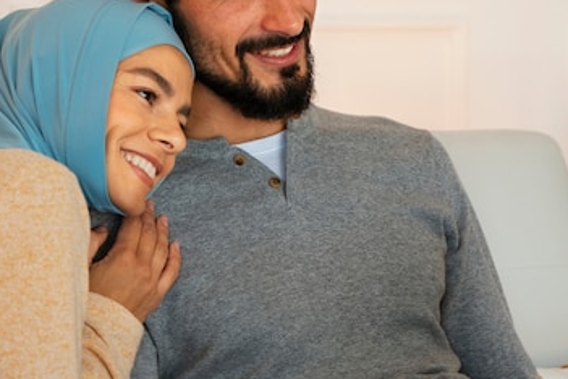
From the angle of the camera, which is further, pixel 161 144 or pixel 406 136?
pixel 406 136

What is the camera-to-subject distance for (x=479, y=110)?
3454 mm

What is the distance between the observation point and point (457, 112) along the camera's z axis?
11.3 feet

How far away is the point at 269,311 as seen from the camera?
1.70 meters

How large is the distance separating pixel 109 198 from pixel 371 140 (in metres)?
0.44

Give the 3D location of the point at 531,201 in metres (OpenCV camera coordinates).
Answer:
(0.42, 0.02, 2.39)

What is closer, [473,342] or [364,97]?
[473,342]

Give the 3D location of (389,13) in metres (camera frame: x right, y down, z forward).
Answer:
(0.25, -0.42, 3.37)

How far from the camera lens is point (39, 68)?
1.58 m

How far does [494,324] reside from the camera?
1827 mm

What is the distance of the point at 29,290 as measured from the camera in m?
1.29

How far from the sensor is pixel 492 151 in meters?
2.41

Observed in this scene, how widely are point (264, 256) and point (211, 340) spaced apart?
0.12 metres

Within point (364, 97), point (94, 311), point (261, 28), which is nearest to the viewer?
point (94, 311)

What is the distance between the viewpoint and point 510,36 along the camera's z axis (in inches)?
136

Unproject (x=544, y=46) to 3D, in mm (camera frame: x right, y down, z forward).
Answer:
(641, -352, 3450)

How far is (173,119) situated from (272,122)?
28cm

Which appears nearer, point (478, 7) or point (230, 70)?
point (230, 70)

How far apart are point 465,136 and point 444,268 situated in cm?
64

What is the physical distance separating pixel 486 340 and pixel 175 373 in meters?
0.40

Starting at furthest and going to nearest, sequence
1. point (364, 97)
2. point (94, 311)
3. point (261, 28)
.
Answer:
point (364, 97) → point (261, 28) → point (94, 311)

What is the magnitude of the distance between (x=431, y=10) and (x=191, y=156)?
172cm

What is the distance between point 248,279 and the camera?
5.65 feet
